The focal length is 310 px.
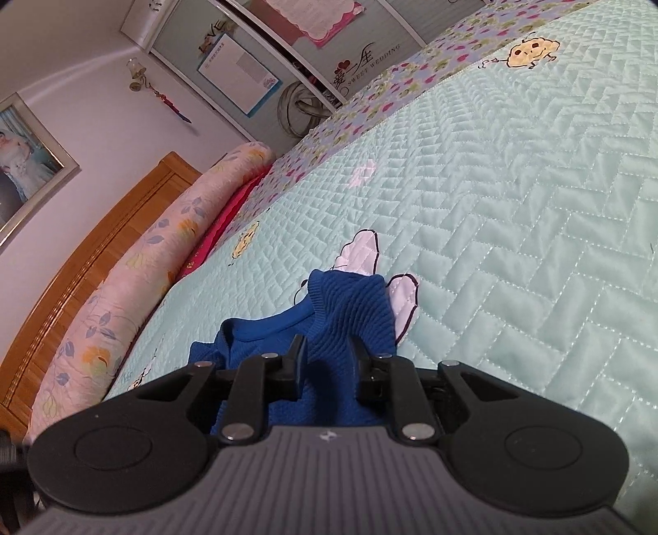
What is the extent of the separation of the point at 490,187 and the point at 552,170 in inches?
1.65

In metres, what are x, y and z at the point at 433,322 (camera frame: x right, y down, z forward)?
(0.047, 0.024, 0.132)

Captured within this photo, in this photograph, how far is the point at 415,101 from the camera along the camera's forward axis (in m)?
0.40

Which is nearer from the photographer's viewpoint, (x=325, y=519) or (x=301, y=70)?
(x=325, y=519)

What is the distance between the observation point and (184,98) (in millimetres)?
1950

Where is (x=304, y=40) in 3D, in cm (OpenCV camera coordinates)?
(-16.8, -151.2, 161.3)

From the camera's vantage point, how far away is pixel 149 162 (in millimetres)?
1628

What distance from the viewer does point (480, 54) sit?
0.36m

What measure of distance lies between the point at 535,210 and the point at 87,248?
5.127 ft

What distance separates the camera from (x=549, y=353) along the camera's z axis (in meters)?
0.08

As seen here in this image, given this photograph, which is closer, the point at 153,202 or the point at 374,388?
the point at 374,388

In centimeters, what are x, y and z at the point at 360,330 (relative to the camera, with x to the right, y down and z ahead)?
(1.4, 2.9, 14.2)

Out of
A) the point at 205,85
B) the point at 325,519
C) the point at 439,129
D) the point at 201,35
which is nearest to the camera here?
the point at 325,519

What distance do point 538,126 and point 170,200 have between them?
1.69 m

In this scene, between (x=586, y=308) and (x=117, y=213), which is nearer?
(x=586, y=308)

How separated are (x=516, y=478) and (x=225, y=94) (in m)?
2.58

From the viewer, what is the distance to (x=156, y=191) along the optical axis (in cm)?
143.7

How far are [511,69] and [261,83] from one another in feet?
7.04

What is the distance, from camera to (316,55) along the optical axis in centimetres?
168.5

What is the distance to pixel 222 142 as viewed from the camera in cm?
212.5

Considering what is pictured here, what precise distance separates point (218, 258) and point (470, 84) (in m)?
0.62

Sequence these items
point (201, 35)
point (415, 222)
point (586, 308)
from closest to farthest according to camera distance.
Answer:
point (586, 308)
point (415, 222)
point (201, 35)

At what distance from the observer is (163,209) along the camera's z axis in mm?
1440
